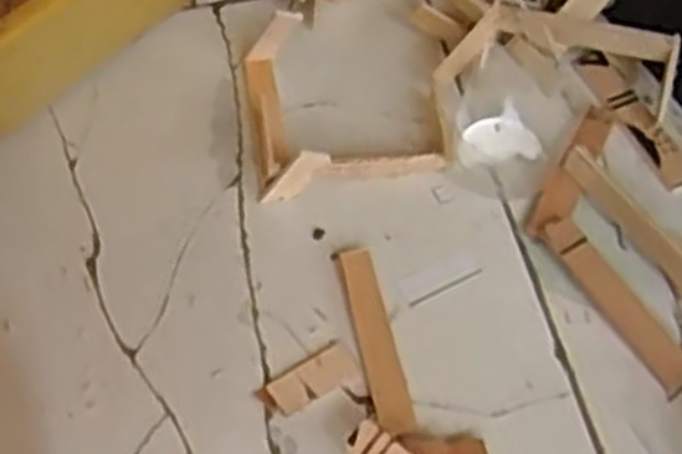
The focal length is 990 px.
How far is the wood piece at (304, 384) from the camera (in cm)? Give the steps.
Endpoints: (265, 405), (355, 359)
Actual span ≈ 5.1 cm
Span in the image = √((355 - 265)² + (405 - 359)²) = 101 px
Depth = focal length × actual span / span in the image = 990 × 5.1 / 101 = 50.0 cm
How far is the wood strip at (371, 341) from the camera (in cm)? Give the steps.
Endpoints: (348, 248), (400, 435)
Actual span ≈ 10.0 cm
Span in the image = √((400 - 348)² + (435 - 248)²) = 194 px
Depth = focal length × actual span / span in the image = 990 × 10.0 / 194 = 51.0 cm
